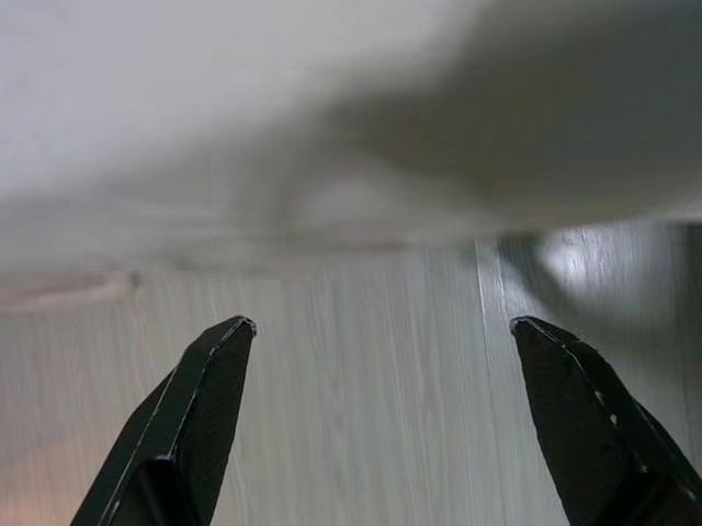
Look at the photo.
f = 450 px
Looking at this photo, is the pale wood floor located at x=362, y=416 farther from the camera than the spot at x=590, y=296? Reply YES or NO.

YES

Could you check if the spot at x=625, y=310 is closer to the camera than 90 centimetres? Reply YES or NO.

YES

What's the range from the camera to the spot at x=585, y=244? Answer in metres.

0.445 metres

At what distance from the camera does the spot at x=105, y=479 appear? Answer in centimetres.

6.5 centimetres

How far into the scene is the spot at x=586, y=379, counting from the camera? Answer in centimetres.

7.9 centimetres

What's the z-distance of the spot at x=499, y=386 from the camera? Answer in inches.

19.0 inches

